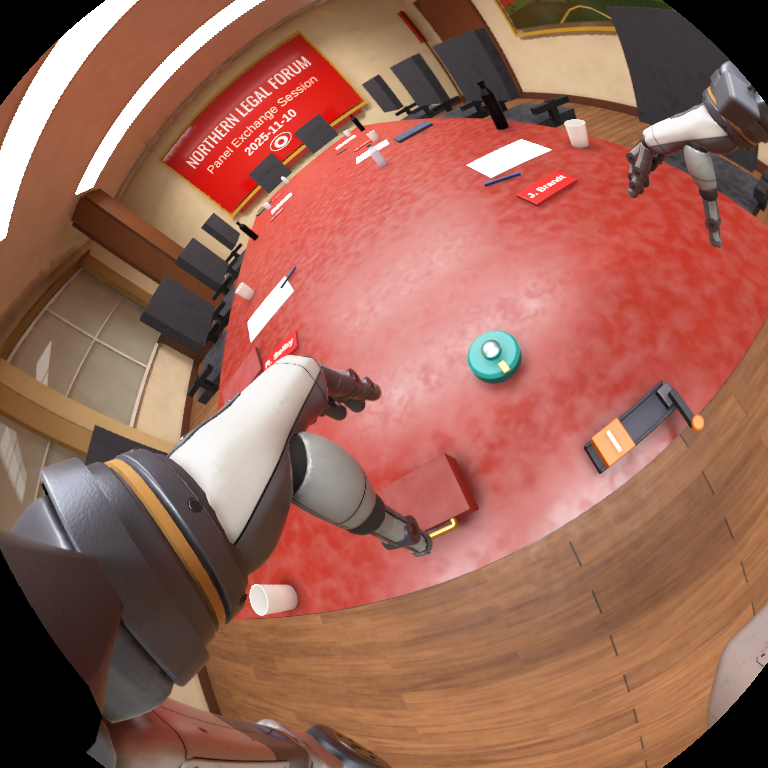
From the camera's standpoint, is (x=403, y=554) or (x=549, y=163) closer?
(x=403, y=554)

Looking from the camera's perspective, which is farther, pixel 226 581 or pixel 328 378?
pixel 328 378

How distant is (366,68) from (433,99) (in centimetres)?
331.8

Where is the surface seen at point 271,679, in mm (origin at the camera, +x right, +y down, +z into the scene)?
(-810, 2129, 1142)

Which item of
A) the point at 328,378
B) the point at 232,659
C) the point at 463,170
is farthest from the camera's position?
the point at 232,659

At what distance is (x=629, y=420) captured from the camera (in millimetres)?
310

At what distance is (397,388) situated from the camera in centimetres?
60.7

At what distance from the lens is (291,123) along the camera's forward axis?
3.231 meters

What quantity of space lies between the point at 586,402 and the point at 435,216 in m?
0.723

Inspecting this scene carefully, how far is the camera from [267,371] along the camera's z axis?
0.390ft

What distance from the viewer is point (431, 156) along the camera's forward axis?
1.045 metres

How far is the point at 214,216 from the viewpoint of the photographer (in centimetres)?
283.6

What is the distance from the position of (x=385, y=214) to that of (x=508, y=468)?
39.41 inches

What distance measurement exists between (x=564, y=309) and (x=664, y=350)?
0.688 ft

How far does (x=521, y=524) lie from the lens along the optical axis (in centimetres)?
36.3

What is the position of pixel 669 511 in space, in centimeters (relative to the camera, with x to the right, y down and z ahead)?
(108.2, 48.3, 61.2)

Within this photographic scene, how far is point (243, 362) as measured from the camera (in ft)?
3.563

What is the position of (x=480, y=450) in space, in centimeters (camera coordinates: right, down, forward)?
(16.2, 11.2, 45.3)

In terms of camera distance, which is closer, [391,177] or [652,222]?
[652,222]

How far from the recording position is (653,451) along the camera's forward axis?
281 millimetres

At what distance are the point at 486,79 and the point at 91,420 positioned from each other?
4.674 meters

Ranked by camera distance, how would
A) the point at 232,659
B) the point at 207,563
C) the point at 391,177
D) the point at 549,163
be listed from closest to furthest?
the point at 207,563 → the point at 549,163 → the point at 391,177 → the point at 232,659

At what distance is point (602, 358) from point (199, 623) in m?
0.543
